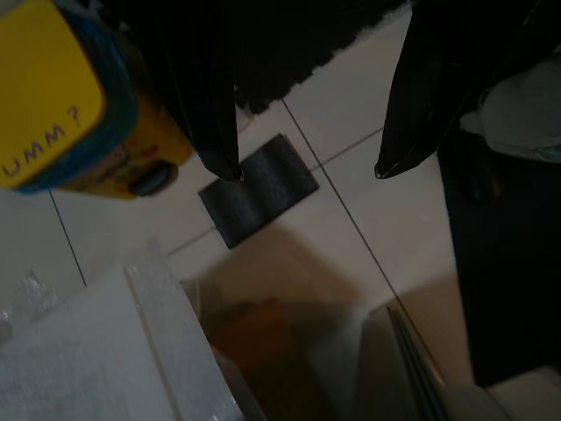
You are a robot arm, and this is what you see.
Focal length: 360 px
(1) How much is the distance from the tiled floor near <351, 228> to the point at <237, 175>? I need it in cm. Digits only.
Solution: 62.3
(2) Which has the lower depth value, the point at <360, 254> or the point at <390, 111>?
Solution: point at <390, 111>
(3) Is the point at <210, 134> nearer the camera than the point at <250, 117>, or is it the reverse?
Solution: point at <210, 134>
(4) whether the point at <189, 129> is farther from the viewer than the tiled floor near <351, 228>
True or false?
Solution: false
(5) How far into the scene is the point at <237, 175>, counting from the camera? I need it in cm. Digits only.
Solution: 11.7
(6) If you stretched a string from the point at <210, 134> straight to the point at <189, 129>, how long would it be? I need it in cm. Digits only.
Solution: 0.5
(7) What's the camera depth reading for the point at <132, 194>? I need it in cm. Digits only.
Solution: 72.5
(8) Could you work out the distance between the point at <250, 117> and the point at <360, 254>? I need it in cm. Digits only.
Solution: 36.3
